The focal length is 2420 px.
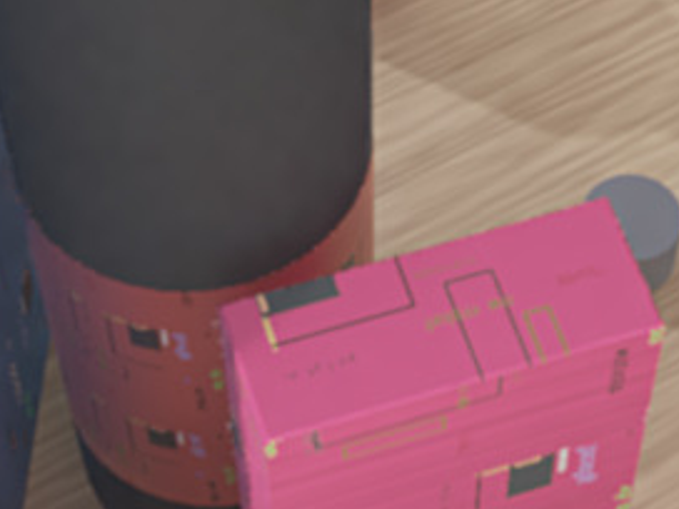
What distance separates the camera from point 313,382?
0.530 metres

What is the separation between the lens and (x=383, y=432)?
0.537 m

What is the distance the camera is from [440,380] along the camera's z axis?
53.0 cm

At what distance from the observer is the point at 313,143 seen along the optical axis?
537 millimetres

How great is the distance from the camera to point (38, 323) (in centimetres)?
71.8

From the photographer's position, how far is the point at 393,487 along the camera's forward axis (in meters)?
0.562

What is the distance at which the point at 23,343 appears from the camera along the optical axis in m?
0.695
